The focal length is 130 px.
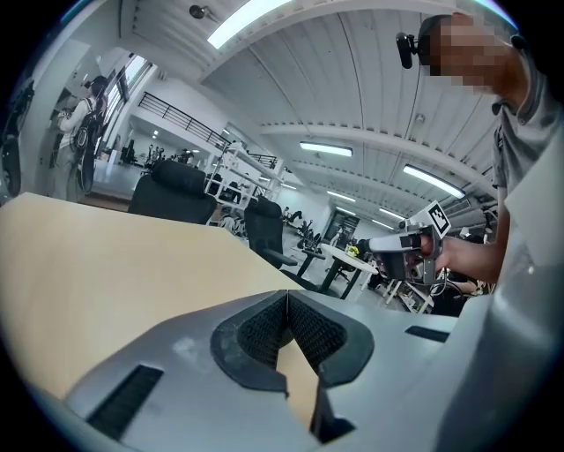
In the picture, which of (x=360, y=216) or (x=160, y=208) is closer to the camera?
(x=160, y=208)

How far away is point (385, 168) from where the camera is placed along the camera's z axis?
252.1cm

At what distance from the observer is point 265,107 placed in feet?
7.402

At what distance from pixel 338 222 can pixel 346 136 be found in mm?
3332

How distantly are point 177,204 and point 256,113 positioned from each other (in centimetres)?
316.7

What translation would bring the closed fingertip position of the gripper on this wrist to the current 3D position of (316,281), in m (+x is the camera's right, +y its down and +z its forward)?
(0.646, 1.107, 2.469)

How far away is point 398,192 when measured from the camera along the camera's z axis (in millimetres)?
3000

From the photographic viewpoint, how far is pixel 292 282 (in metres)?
0.492

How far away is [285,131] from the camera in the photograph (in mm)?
2709

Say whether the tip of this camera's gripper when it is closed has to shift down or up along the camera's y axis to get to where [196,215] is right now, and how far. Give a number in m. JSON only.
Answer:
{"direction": "up", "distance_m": 0.106}

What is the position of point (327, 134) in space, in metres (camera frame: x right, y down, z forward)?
(0.821, -1.750, 2.230)

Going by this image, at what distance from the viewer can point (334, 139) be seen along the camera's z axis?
2488 mm

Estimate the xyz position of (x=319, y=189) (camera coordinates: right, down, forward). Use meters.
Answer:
(1.230, -1.269, 4.585)

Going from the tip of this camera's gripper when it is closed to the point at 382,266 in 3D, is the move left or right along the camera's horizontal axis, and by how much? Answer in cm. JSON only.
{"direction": "right", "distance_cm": 18.4}

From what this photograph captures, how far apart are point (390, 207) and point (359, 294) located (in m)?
3.463

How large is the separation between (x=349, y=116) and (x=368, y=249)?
2551 mm

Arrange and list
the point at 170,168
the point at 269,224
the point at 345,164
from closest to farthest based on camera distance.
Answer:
the point at 170,168, the point at 269,224, the point at 345,164

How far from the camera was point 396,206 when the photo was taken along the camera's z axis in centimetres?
388.0

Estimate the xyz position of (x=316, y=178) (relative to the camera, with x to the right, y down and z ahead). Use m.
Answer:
(1.147, -1.663, 4.587)

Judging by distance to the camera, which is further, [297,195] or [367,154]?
[297,195]

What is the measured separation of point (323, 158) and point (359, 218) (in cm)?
268.8

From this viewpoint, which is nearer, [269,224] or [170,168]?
[170,168]

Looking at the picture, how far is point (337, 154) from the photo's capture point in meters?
3.040

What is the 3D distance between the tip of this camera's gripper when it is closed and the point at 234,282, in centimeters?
31.1

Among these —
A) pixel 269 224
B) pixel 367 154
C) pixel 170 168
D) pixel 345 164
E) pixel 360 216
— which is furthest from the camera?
pixel 360 216

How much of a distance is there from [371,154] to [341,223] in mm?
2862

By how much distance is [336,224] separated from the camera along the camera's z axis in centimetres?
490.1
